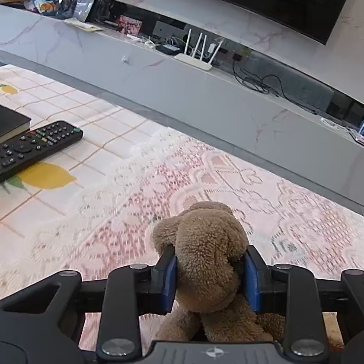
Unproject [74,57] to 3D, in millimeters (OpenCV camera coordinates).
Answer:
(-642, -718, 1713)

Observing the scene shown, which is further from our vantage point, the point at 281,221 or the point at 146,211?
the point at 281,221

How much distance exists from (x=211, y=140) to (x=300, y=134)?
46.3 cm

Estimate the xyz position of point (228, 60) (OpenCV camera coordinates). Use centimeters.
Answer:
(25.6, -70.1, 175.1)

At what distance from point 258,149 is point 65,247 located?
150.8cm

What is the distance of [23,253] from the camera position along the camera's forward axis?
234mm

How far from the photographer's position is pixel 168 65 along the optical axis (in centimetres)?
159.7

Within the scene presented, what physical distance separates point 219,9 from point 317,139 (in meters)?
0.909

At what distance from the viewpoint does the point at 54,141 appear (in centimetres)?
36.3

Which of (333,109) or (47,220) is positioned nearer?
(47,220)

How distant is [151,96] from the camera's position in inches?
66.74

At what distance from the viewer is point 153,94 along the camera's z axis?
168.8 centimetres

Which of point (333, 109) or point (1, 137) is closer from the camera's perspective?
point (1, 137)

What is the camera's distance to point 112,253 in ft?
0.887

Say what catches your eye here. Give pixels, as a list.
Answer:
- lace tablecloth (143, 190)
- brown plush toy (208, 255)

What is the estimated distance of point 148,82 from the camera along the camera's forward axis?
1.667 m

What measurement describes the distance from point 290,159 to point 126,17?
130.5 centimetres

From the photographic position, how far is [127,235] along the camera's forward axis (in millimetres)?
296
